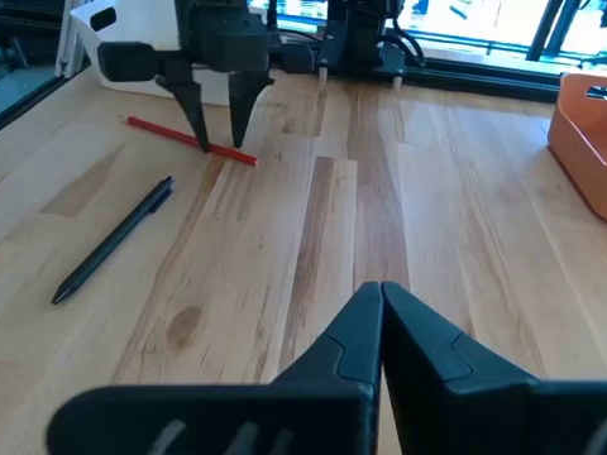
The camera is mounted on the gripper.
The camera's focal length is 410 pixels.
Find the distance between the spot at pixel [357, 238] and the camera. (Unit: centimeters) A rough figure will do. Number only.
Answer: 34
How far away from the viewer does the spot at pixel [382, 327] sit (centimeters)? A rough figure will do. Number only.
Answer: 8
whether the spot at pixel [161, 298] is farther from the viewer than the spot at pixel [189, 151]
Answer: no
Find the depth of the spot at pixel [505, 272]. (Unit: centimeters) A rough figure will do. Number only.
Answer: 32
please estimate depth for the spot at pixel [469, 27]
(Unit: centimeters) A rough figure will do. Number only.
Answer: 308
